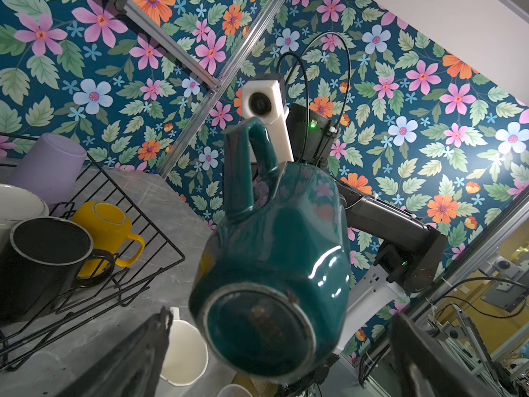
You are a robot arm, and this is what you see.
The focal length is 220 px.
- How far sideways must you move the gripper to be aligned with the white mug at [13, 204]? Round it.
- 14 inches to the left
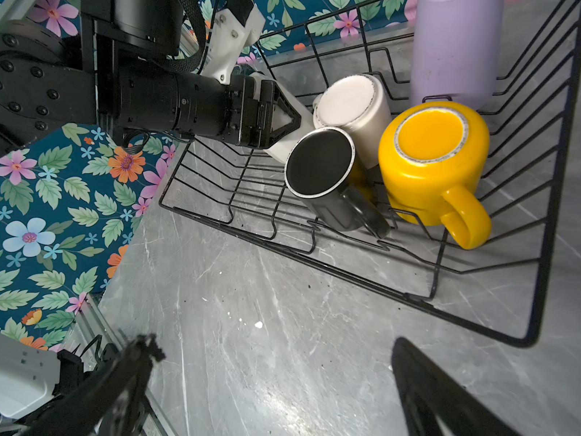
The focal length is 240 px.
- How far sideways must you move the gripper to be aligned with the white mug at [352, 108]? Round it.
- 4 inches to the right
